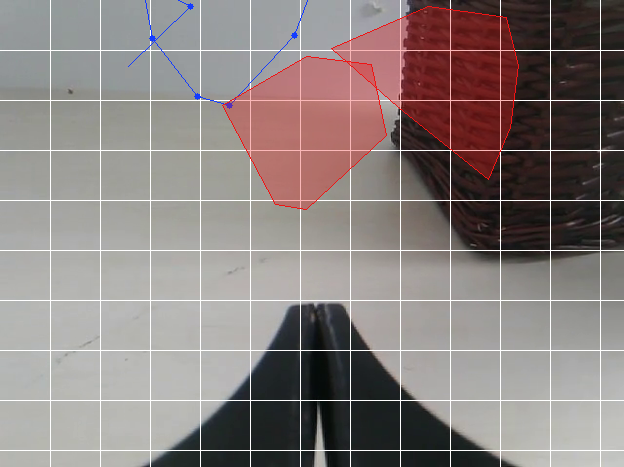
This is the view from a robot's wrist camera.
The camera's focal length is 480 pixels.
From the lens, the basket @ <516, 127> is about 0.354 metres away.
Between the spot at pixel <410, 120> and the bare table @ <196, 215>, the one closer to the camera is the bare table @ <196, 215>.
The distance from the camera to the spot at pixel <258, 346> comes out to 0.320 metres.
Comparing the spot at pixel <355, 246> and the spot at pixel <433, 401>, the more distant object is the spot at pixel <355, 246>.
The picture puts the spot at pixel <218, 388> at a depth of 0.293 metres.
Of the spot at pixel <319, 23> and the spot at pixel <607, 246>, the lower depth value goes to the spot at pixel <607, 246>.
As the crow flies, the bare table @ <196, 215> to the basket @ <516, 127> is 0.274 metres.
